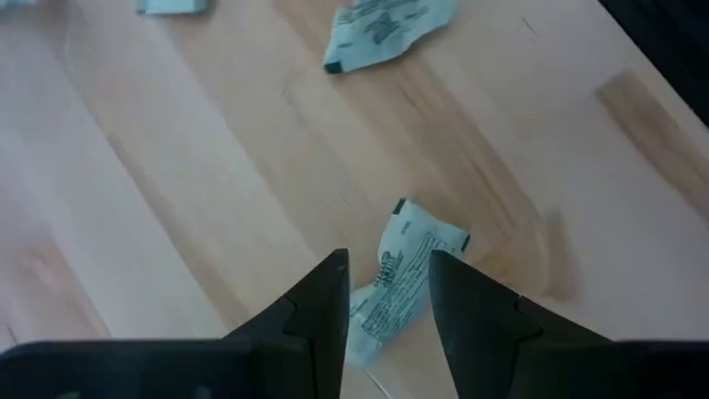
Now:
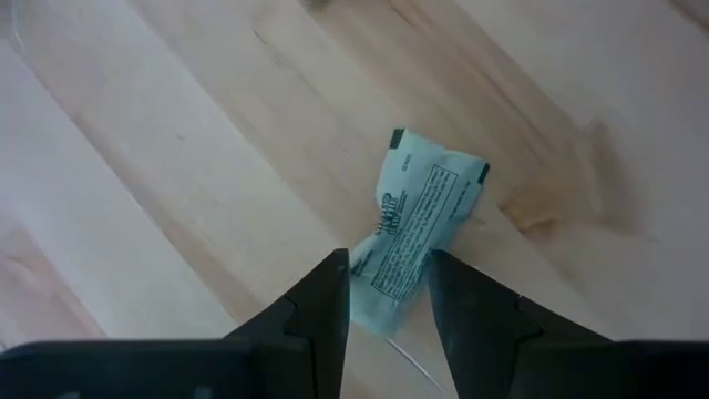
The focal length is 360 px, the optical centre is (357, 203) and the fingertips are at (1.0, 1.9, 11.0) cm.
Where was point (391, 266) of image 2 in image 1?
[381, 313]
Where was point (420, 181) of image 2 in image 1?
[415, 244]
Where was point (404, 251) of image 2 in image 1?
[394, 301]
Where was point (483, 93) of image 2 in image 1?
[471, 177]
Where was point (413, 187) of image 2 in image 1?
[409, 249]
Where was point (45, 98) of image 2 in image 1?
[86, 117]
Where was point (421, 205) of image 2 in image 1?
[414, 265]
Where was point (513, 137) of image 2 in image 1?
[489, 216]
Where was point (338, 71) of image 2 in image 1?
[352, 139]
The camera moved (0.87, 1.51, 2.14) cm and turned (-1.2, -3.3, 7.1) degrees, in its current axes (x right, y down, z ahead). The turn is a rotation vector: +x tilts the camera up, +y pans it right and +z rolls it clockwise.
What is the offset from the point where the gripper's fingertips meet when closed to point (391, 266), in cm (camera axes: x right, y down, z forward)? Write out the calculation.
Same point in image 1: (381, 313)
Lens distortion: small
Without the rotation = (381, 313) rotated by (1.2, 3.3, -7.1) degrees = (415, 300)
Disparity in y = 300 - 266 = 34 px
Pixels from centre = 300 - 203 = 97 px
Depth = (focal length × move down - pixels from centre × move ahead) / disparity = (360 × 1.51 - 97 × 2.14) / 34 = (543.6 - 207.58) / 34 = 336.02 / 34 = 9.9 cm
Right of the camera = (x - centre x) × depth / focal length = (391 - 357) × 9.9 / 360 = 0.9 cm
Down from the camera = (y - centre y) × depth / focal length = (266 - 203) × 9.9 / 360 = 1.7 cm
Offset = (right, down, depth) - fingertips = (0.9, 1.7, 9.9) - (1.0, 1.9, 11.0) = (-0.1, -0.2, -1.1) cm
Between the fingers? yes
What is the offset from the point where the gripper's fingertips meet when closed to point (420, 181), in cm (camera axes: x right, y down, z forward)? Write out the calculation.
Same point in image 1: (415, 244)
Lens distortion: small
Without the rotation = (415, 244) rotated by (1.2, 3.3, -7.1) degrees = (441, 228)
Disparity in y = 228 - 181 = 47 px
Pixels from centre = 228 - 203 = 25 px
Depth = (focal length × move down - pixels from centre × move ahead) / disparity = (360 × 1.51 - 25 × 2.14) / 47 = (543.6 - 53.5) / 47 = 490.1 / 47 = 10.4 cm
Right of the camera = (x - centre x) × depth / focal length = (420 - 357) × 10.4 / 360 = 1.8 cm
Down from the camera = (y - centre y) × depth / focal length = (181 - 203) × 10.4 / 360 = -0.6 cm
Offset = (right, down, depth) - fingertips = (1.8, -0.6, 10.4) - (1.0, 1.9, 11.0) = (0.8, -2.5, -0.6) cm
Between the fingers? no
